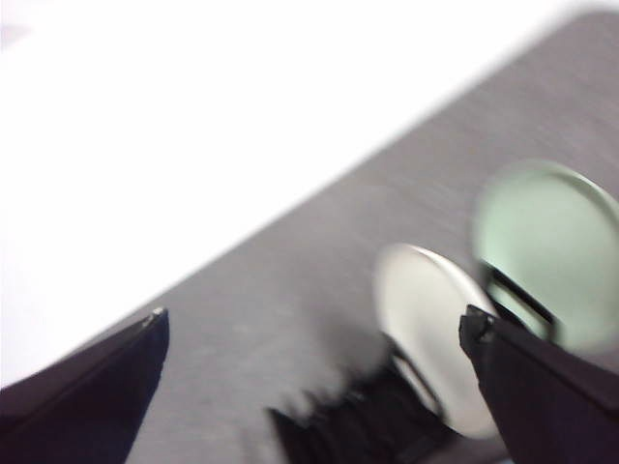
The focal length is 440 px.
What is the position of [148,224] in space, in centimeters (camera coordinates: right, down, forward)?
(-30.1, -1.4, 78.9)

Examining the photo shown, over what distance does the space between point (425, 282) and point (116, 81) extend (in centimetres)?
53.5

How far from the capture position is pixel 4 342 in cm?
80.0

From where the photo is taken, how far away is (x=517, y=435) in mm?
104

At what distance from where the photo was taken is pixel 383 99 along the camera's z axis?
0.86 metres

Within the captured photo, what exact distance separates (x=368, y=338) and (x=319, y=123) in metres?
0.41

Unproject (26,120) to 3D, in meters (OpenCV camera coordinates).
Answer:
(-0.424, -0.164, 0.644)

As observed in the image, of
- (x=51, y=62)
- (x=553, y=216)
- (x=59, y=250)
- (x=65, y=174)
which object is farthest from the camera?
(x=59, y=250)

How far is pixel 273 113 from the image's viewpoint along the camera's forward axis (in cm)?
77.2

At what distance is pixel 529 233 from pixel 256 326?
427mm

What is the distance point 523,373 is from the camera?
0.10 metres

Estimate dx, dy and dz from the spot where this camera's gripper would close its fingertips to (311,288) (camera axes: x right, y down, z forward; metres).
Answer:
(-0.008, 0.066, 0.591)

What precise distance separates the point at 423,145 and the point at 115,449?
2.635 feet

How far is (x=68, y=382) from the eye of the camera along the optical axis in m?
0.09

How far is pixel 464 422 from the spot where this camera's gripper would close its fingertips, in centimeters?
40.2

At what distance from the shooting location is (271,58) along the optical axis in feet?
2.37

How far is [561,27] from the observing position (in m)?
0.89

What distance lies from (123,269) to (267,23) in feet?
1.64

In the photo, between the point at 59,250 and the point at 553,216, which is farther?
the point at 59,250

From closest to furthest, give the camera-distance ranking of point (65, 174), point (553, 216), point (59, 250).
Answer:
1. point (553, 216)
2. point (65, 174)
3. point (59, 250)

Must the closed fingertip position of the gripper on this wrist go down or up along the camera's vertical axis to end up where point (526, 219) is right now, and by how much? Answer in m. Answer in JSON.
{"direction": "up", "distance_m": 0.042}

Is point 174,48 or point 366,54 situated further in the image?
point 366,54

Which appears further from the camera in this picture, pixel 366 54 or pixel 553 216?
pixel 366 54

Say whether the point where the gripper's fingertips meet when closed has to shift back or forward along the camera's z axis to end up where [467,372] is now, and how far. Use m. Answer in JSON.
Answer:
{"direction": "forward", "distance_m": 0.326}

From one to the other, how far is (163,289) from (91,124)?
1.123 ft

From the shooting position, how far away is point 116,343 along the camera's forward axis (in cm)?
10.5

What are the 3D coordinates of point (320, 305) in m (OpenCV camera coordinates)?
(0.006, 0.116, 0.693)
